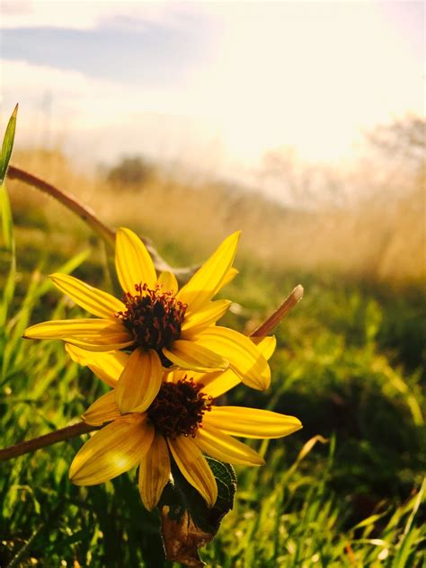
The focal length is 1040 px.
Measured end to end, the yellow petal at (76, 329) is approximately 2.7 centimeters.
To grasp the flower disc florets at (153, 316), the gripper must open about 1.9 centimeters.
distance from the yellow flower at (160, 318) to the green leaf at (193, 513) is roughly 5.5 centimeters
The yellow flower at (160, 318) sits 29.4 centimeters from the camera.
